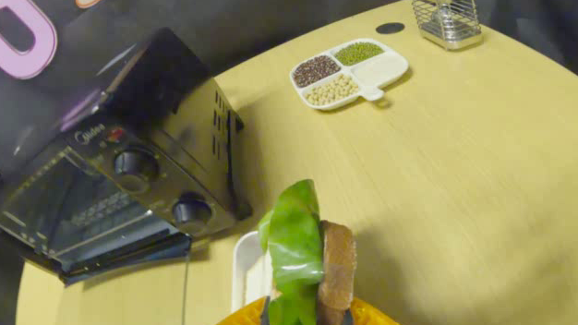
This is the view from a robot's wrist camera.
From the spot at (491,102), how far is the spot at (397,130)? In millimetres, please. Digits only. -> 119
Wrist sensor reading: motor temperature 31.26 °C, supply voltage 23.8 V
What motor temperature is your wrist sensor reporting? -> 31.26 °C
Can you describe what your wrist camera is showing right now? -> A pale wooden-looking table holds a black toaster oven on the left, a white divided dish with small beans or grains near the back, and a small metal wire item beyond it. Close to the camera, between orange gripper fingers, are a green leafy-looking item and a brown item, with part of a white object behind them.
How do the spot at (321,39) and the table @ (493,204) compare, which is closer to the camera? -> table @ (493,204)
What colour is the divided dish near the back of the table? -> White
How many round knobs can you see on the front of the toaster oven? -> There are two round knobs visible on the toaster oven.
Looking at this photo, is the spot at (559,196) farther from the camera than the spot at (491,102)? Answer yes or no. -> no
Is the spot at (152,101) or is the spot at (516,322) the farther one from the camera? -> spot at (152,101)
